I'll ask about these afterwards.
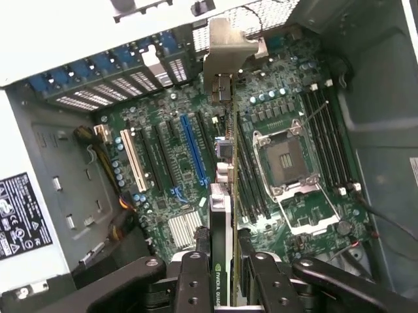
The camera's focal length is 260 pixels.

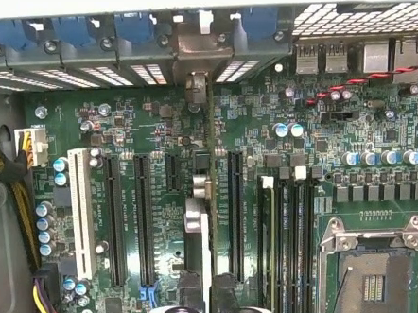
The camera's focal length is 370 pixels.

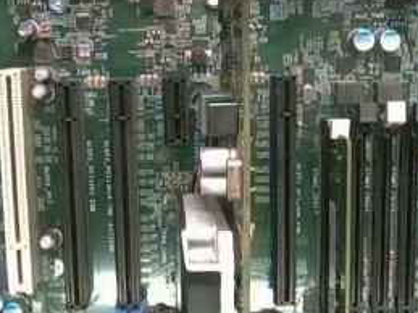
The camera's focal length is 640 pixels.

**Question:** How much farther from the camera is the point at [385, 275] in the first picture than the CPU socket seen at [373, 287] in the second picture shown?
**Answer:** 10.4 cm

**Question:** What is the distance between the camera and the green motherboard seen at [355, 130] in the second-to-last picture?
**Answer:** 25.3 cm

